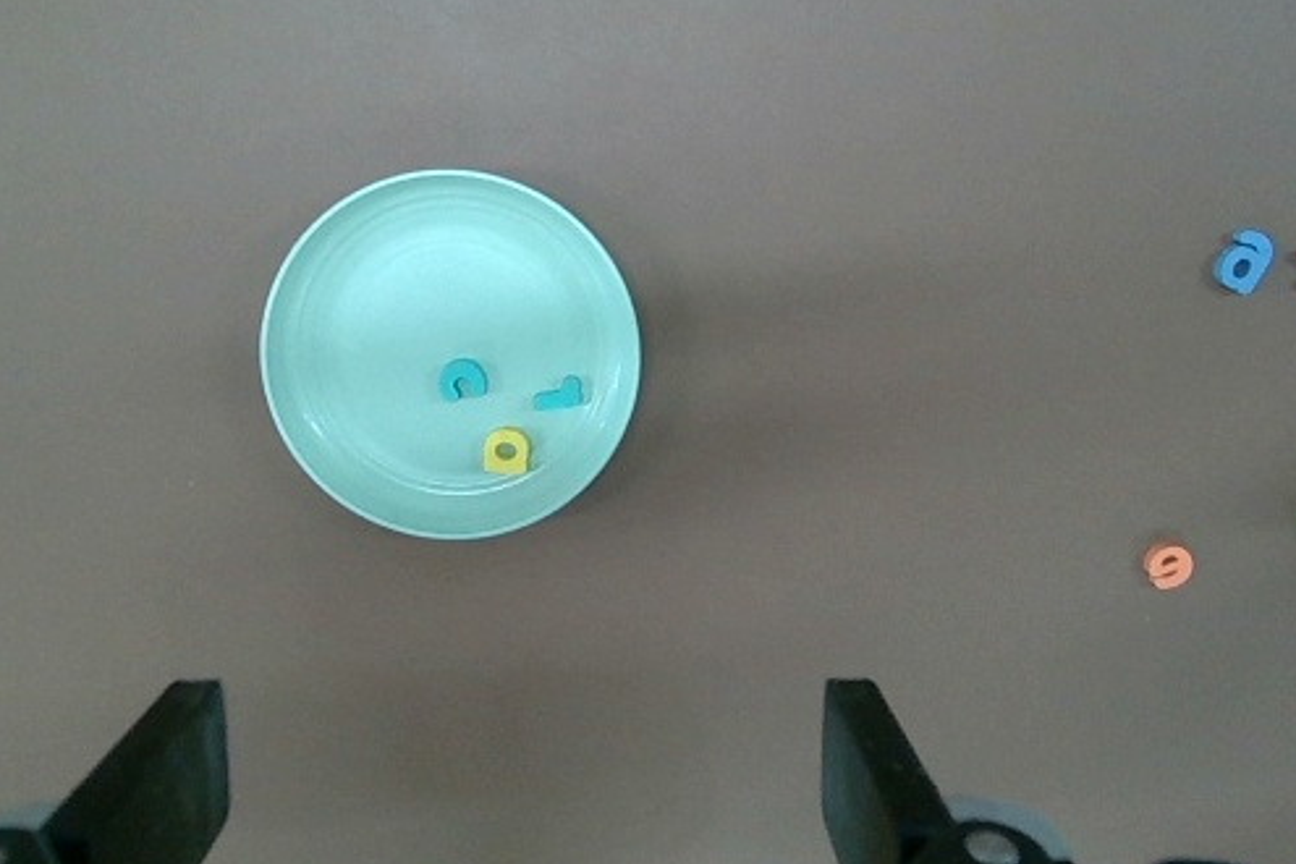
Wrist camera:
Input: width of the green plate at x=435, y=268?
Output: About 19.6 cm across.
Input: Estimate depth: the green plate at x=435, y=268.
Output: Its depth is about 54.3 cm.
